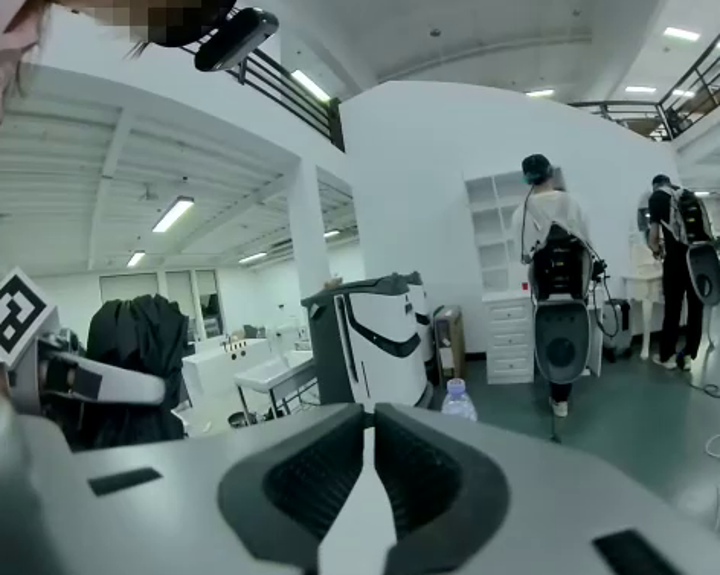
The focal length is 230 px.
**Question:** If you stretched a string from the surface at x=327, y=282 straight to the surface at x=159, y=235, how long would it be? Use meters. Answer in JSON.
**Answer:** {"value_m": 4.01}

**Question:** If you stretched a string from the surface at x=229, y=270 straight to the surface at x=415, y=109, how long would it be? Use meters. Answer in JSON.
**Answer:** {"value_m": 5.35}

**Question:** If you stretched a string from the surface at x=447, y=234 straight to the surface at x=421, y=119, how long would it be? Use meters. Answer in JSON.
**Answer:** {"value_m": 1.46}

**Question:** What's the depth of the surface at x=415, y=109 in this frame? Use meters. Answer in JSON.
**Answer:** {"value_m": 2.38}

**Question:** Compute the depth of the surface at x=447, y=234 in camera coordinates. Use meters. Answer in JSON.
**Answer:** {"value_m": 2.36}

